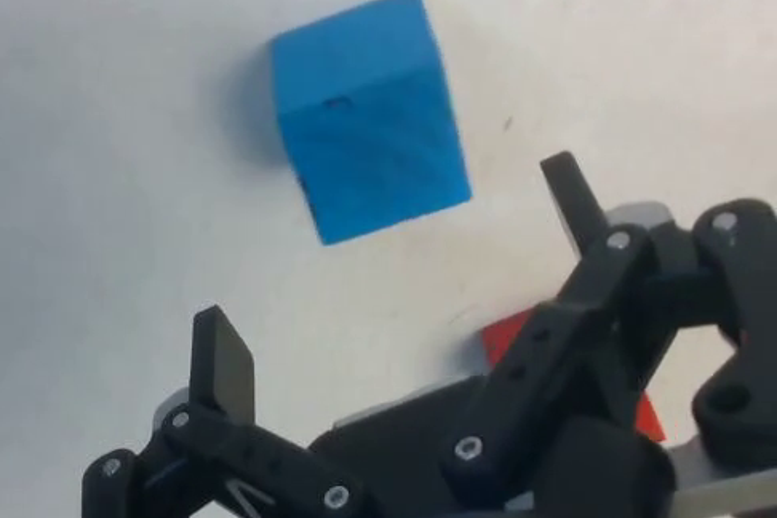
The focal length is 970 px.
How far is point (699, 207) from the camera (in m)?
0.36
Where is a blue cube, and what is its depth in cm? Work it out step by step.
Pixel: (358, 80)
Opposite edges: (285, 143), (448, 91)
Apparent span = √((448 - 285)² + (143 - 91)²) = 171 px
Real span ≈ 4.8 cm
Distance from the camera = focal length × real span / apparent span = 970 × 4.8 / 171 = 27.2 cm
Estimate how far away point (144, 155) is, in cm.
34.3
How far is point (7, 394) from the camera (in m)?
0.42
